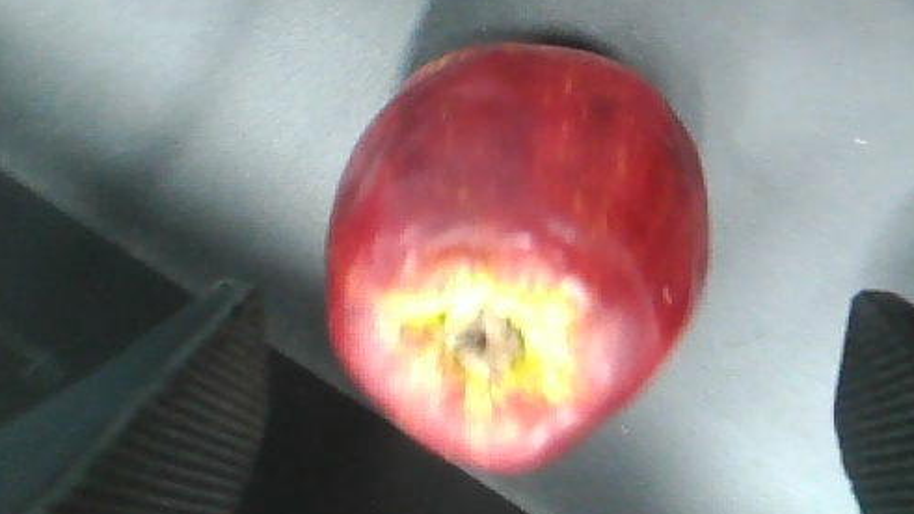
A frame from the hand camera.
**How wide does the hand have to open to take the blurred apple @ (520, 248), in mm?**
71 millimeters.

